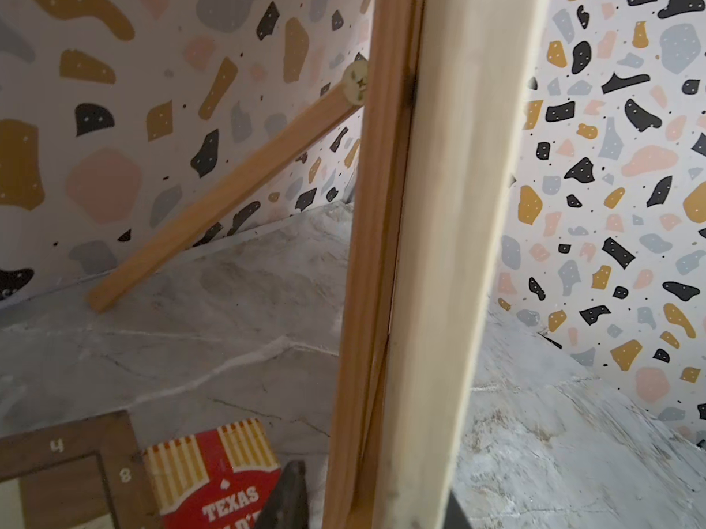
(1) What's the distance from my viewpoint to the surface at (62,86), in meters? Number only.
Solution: 0.223
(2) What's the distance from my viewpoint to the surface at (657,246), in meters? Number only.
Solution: 0.586
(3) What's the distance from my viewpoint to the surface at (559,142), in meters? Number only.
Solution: 0.605
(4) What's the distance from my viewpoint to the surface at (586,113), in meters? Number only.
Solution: 0.582
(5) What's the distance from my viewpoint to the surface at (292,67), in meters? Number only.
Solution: 0.401
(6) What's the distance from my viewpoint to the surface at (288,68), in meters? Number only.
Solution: 0.394
